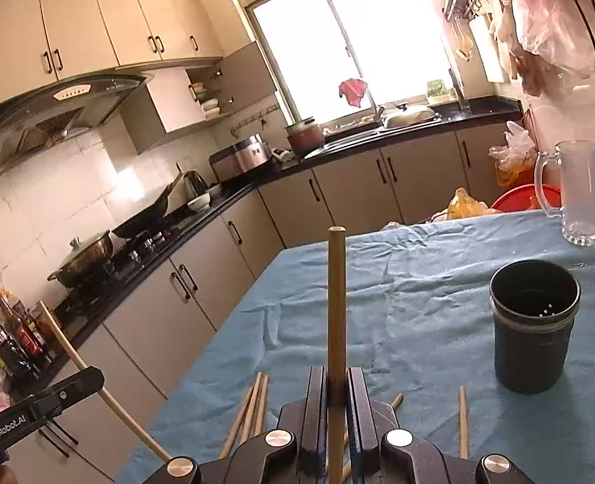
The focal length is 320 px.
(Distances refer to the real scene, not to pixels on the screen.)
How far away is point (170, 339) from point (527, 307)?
1163mm

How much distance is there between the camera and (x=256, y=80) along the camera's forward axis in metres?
2.026

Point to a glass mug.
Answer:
(576,190)

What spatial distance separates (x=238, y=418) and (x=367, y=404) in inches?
12.07

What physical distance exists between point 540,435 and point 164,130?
6.181 ft

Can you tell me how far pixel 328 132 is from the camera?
2088 millimetres

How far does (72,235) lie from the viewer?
1.298m

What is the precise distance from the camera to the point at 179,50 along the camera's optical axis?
161.0 centimetres

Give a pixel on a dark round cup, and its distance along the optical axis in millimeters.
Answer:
(535, 324), 176 millimeters

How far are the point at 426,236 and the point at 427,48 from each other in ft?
5.568

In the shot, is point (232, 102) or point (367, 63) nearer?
point (367, 63)

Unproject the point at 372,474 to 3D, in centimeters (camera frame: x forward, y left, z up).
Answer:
(5.6, -1.6, -5.3)

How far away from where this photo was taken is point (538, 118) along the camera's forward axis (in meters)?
0.865

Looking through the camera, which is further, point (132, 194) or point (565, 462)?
point (132, 194)

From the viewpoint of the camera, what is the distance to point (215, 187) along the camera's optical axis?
1865 mm

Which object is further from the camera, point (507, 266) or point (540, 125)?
point (540, 125)

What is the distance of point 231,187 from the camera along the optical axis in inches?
71.59

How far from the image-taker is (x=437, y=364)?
0.954 ft

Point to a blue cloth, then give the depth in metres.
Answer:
[430,273], 0.443 metres

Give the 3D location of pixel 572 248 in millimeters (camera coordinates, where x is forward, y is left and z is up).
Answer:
(340, -407, 11)
